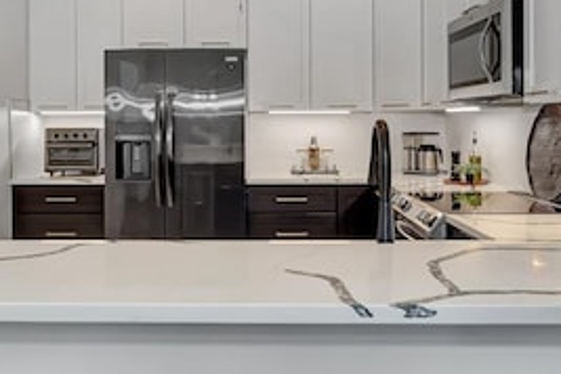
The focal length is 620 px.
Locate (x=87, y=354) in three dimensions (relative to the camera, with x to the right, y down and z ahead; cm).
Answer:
(-41, 35, 132)

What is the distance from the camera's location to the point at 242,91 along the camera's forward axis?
399 cm

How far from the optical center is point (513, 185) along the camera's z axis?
3.83m

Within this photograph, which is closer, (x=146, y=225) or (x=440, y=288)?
(x=440, y=288)

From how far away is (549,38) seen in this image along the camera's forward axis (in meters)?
2.46

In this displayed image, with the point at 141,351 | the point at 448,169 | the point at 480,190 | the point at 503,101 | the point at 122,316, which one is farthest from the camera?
the point at 448,169

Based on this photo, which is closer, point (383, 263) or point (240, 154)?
point (383, 263)

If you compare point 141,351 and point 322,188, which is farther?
point 322,188

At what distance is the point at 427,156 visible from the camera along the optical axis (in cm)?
458

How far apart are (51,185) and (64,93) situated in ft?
2.30

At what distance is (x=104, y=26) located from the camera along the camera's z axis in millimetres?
4373

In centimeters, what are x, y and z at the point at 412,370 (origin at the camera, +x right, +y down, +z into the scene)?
(27, 37, 134)

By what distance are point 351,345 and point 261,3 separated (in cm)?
346

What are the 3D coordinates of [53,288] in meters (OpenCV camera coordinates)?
(-0.43, 0.19, 1.18)

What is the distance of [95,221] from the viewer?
428 cm

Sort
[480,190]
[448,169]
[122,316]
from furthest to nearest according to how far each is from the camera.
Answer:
[448,169] > [480,190] > [122,316]

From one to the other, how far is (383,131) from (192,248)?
0.56 m

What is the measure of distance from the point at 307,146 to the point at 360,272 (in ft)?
11.4

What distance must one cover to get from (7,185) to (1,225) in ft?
0.88

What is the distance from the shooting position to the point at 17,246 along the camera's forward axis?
158 cm

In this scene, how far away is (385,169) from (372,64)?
3.12 meters

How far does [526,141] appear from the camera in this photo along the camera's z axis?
3623 mm

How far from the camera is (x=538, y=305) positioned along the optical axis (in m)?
1.10
